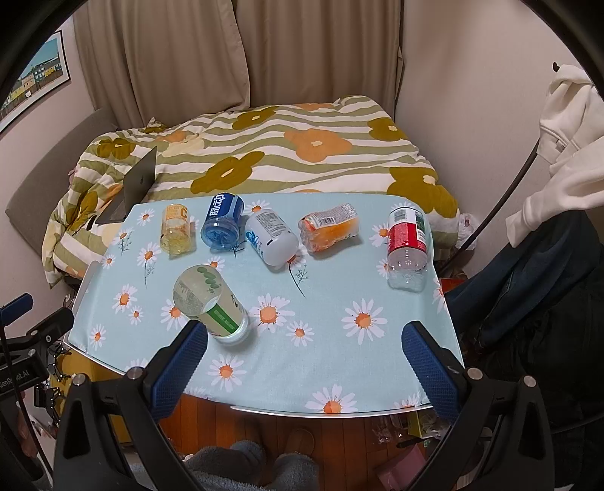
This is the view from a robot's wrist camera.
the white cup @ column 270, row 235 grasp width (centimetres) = 6.1
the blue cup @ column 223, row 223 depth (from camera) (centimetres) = 35.0
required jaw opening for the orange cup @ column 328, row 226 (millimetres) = 53
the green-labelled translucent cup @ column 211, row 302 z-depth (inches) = 8.7
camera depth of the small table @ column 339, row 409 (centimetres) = 24.0
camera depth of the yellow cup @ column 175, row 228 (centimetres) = 35.6
